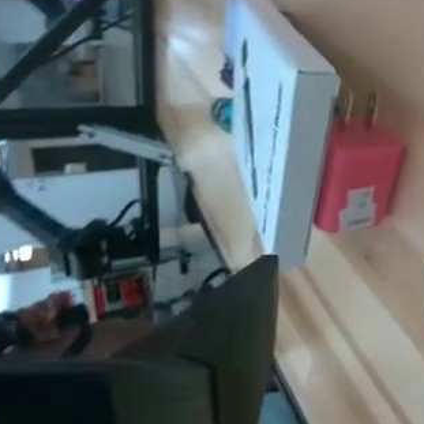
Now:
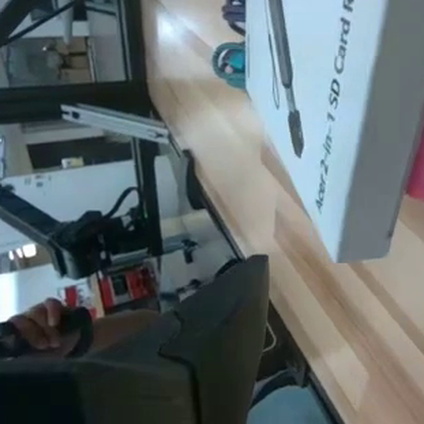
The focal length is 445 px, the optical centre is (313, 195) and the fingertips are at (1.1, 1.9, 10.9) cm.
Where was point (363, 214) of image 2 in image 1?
[286, 238]
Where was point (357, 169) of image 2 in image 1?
[280, 214]
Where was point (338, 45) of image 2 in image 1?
[272, 141]
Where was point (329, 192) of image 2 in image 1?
[267, 224]
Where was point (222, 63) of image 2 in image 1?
[218, 112]
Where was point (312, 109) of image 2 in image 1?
[261, 172]
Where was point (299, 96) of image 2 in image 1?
[256, 159]
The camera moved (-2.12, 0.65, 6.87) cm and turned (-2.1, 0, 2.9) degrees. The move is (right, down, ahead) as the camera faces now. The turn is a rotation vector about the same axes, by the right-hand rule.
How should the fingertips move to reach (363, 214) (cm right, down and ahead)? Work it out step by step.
Match in image 1: (286, 238)
Lens distortion: small
Without the rotation = (286, 238) rotated by (2.1, 0, -2.9) degrees = (288, 223)
Disparity in x = 288 - 363 = -75 px
Pixels from centre = 288 - 313 = -25 px
Depth = (focal length · move right - pixels from centre · move ahead) / disparity = (445 · (-2.12) - (-25) · 6.87) / (-75) = (-943.4 - (-171.75)) / (-75) = -771.65 / (-75) = 10.3 cm
Right of the camera = (x - centre x) · depth / focal length = (363 - 313) · 10.3 / 445 = 1.2 cm
Down from the camera = (y - centre y) · depth / focal length = (214 - 195) · 10.3 / 445 = 0.4 cm
From the fingertips = (right, down, depth) - fingertips = (1.2, 0.4, 10.3) - (1.1, 1.9, 10.9) = (0.1, -1.5, -0.6) cm
Between the fingers? maybe
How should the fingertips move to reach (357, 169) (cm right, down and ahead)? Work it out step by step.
Match in image 1: (280, 214)
Lens distortion: small
Without the rotation = (280, 214) rotated by (2.1, 0, -2.9) degrees = (281, 199)
Disparity in x = 281 - 357 = -76 px
Pixels from centre = 281 - 313 = -32 px
Depth = (focal length · move right - pixels from centre · move ahead) / disparity = (445 · (-2.12) - (-32) · 6.87) / (-76) = (-943.4 - (-219.84)) / (-76) = -723.56 / (-76) = 9.5 cm
Right of the camera = (x - centre x) · depth / focal length = (357 - 313) · 9.5 / 445 = 0.9 cm
Down from the camera = (y - centre y) · depth / focal length = (169 - 195) · 9.5 / 445 = -0.6 cm
From the fingertips = (right, down, depth) - fingertips = (0.9, -0.6, 9.5) - (1.1, 1.9, 10.9) = (-0.2, -2.5, -1.4) cm
Between the fingers? no
